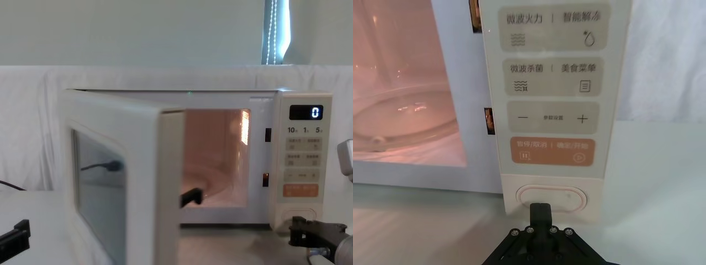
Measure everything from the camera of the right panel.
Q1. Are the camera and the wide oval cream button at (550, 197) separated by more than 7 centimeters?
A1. Yes

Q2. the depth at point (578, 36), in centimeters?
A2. Approximately 11.5 centimeters

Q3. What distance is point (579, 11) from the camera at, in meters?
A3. Approximately 0.109 meters

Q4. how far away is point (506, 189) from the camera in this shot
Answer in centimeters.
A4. Approximately 18.1 centimeters

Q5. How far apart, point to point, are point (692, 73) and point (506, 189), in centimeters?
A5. Approximately 45.0 centimeters

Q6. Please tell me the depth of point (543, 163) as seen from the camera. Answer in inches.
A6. Approximately 6.3 inches

